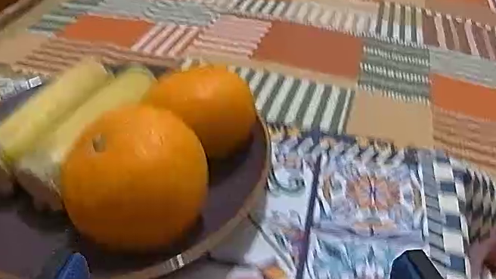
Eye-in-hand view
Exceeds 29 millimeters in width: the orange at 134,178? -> Yep.
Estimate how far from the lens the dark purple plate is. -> 216 millimeters, roughly.
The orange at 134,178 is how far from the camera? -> Depth: 180 millimeters.
